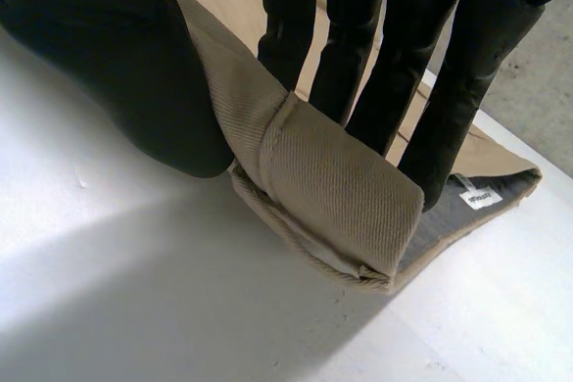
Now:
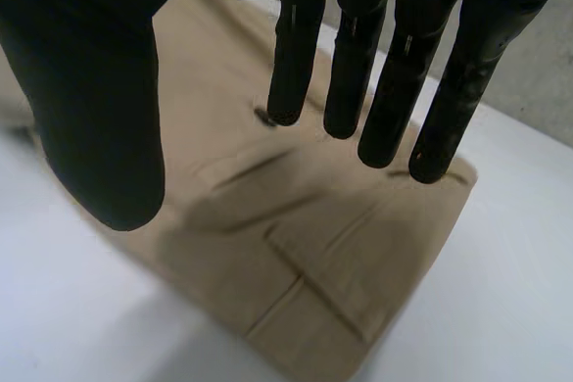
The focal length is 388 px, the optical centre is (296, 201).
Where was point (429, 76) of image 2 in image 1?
[498, 123]
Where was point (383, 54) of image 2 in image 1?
hidden
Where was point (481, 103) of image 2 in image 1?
[547, 160]
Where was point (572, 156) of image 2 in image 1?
out of view
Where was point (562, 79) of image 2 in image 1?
out of view
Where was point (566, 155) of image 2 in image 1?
out of view
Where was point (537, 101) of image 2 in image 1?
out of view
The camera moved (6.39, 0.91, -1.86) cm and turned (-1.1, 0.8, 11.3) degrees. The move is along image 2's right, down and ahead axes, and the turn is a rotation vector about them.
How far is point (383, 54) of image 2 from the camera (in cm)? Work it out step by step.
Same point in image 1: hidden, so can't triangulate
Depth by eye ≈ 64.5 cm
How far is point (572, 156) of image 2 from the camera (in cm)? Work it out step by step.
Same point in image 1: out of view, so can't triangulate
Depth by eye ≈ 56.9 cm
